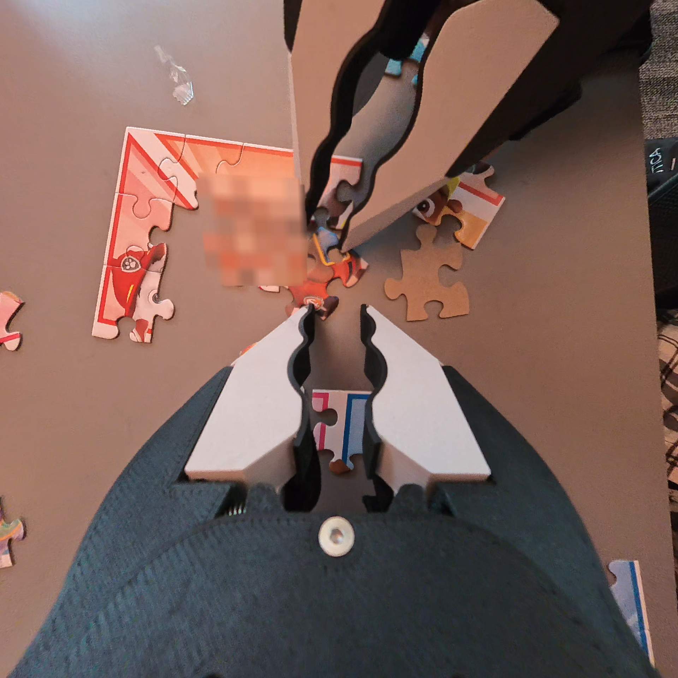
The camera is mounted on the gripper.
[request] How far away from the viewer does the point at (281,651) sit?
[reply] Relative to the camera, the point at (281,651) sits at a depth of 3.8 cm.
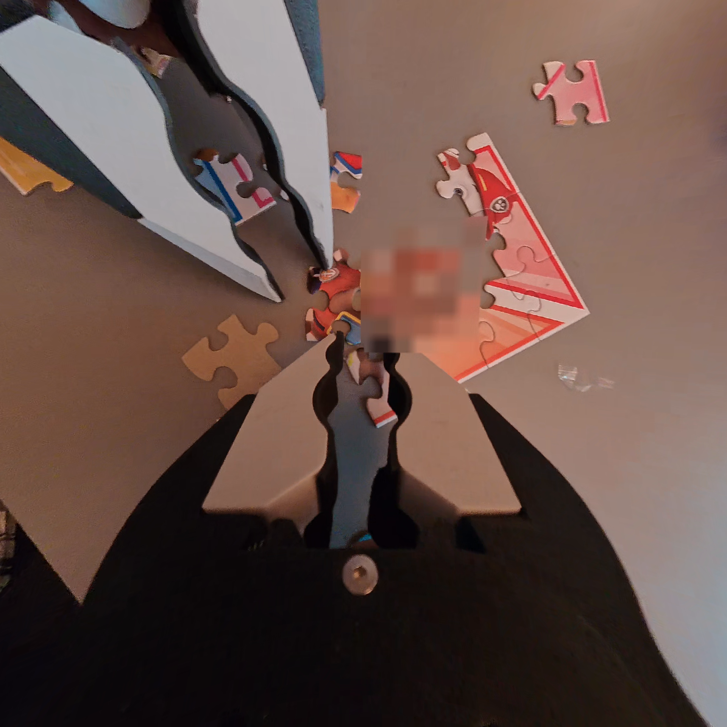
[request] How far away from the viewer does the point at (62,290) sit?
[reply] Relative to the camera, the point at (62,290) sits at a depth of 14.8 cm.
